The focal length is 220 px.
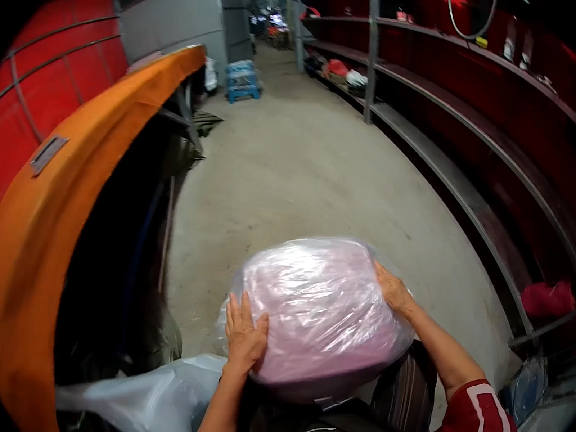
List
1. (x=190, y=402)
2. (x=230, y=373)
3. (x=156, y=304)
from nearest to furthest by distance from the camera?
(x=230, y=373) → (x=190, y=402) → (x=156, y=304)

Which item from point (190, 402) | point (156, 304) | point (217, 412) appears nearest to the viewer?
point (217, 412)

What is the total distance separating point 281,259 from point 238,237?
2.421 ft

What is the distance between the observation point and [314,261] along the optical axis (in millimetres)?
425

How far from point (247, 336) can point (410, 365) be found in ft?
1.16

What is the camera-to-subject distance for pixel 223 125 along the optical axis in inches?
77.30

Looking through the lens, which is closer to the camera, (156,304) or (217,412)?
(217,412)

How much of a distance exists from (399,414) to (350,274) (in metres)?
0.34

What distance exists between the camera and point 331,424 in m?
0.31

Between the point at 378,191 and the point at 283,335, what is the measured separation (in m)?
1.15

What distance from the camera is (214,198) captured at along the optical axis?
4.305 ft

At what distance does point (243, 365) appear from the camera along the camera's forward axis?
1.010ft

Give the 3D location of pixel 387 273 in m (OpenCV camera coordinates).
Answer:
(0.211, 0.120, 0.422)

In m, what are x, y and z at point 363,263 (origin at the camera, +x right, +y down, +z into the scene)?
(0.161, 0.099, 0.440)

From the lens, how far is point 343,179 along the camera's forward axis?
135.3cm

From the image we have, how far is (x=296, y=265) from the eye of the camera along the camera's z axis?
1.388 ft

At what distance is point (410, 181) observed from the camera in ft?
4.30

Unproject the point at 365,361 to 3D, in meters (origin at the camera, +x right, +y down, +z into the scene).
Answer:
(0.141, 0.261, 0.319)

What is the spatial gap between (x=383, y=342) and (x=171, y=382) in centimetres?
46.4

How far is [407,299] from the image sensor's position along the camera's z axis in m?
0.37

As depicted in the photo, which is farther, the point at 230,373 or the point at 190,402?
the point at 190,402

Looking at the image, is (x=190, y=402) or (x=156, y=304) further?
(x=156, y=304)

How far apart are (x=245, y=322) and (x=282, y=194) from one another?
0.97 meters
